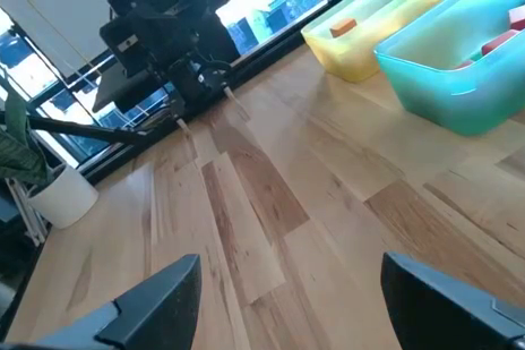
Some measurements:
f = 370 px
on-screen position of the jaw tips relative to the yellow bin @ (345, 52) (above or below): below
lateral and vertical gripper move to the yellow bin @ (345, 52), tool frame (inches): right: 3.6 / up: 2.9
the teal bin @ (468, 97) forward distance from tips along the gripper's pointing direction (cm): 19.1
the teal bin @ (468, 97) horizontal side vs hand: right
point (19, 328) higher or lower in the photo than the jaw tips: lower
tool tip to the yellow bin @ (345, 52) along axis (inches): 15.0
